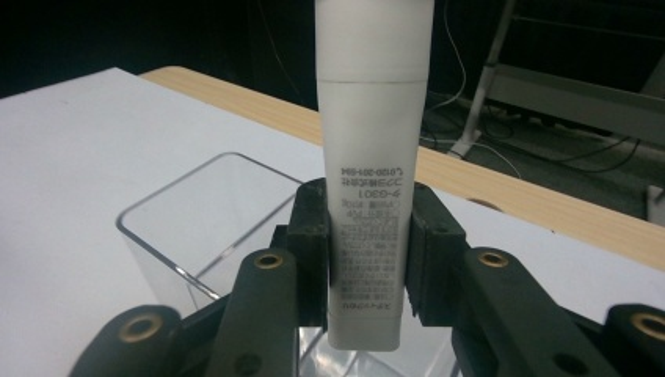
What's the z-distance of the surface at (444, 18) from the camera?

The depth is 164.1 centimeters.

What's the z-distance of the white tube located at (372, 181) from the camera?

The depth is 8.1 centimeters.

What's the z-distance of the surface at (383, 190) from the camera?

The depth is 8.2 centimeters.

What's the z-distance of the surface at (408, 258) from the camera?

The depth is 9.0 centimeters.

